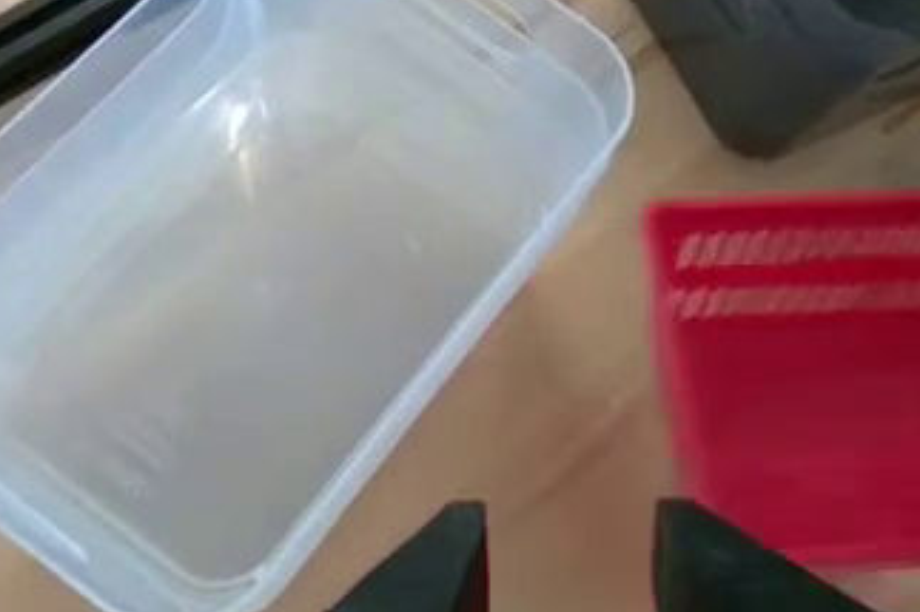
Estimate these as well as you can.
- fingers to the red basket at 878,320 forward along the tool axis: 24cm.
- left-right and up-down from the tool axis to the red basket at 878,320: 13cm right; 4cm down.
